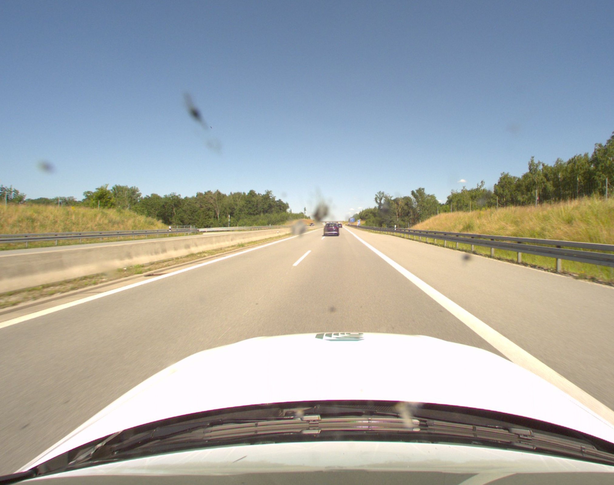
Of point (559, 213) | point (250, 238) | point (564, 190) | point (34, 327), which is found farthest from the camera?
point (564, 190)

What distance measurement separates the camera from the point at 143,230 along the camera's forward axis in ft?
109

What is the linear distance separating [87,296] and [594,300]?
33.8 ft

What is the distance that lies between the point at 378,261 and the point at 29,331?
376 inches

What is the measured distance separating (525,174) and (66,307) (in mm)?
83648

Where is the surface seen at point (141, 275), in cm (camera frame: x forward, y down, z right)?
(959, 96, -495)

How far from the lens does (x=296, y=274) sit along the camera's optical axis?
9.23 m

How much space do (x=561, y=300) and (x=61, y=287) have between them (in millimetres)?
11022

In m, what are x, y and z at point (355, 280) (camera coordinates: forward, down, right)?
(7.77, 0.99, 1.32)

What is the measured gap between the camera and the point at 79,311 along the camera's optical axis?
5.84 meters

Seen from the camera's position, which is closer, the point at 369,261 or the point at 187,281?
the point at 187,281

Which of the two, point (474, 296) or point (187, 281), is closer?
point (474, 296)

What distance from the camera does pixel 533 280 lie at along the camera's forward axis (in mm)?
7091

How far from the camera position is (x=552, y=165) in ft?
208

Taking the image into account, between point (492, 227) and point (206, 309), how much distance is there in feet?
63.7

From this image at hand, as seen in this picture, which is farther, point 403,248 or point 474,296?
point 403,248

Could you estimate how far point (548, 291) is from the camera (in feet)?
19.3

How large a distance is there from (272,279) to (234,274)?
5.42ft

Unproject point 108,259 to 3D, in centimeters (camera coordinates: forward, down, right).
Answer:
(980, 49, -604)

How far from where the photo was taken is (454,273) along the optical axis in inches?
332

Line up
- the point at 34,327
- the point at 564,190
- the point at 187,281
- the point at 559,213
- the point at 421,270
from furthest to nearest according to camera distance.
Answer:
the point at 564,190 → the point at 559,213 → the point at 421,270 → the point at 187,281 → the point at 34,327

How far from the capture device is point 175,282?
8.26 meters

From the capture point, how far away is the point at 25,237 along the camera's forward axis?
24.9 meters
